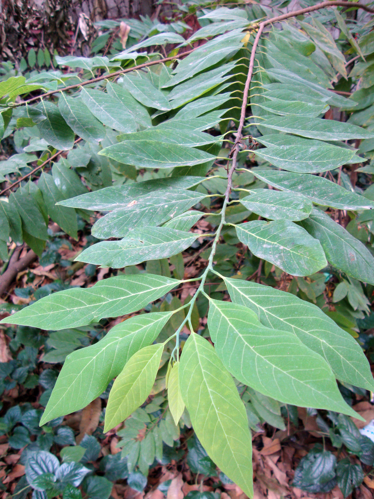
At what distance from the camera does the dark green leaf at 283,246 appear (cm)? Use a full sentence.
The dark green leaf at 283,246 appears at a camera distance of 31.8 cm.
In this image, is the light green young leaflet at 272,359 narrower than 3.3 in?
yes
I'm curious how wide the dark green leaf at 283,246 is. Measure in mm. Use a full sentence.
A grasp on the dark green leaf at 283,246 requires a jaw opening of about 42 mm.
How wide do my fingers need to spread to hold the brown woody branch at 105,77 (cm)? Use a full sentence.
Measured across, the brown woody branch at 105,77 comes to 0.6 cm.
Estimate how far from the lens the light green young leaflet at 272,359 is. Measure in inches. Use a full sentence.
From the lens, the light green young leaflet at 272,359 is about 10.0 in away.
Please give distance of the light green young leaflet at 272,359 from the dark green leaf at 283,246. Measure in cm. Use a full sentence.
The light green young leaflet at 272,359 and the dark green leaf at 283,246 are 11.0 cm apart.
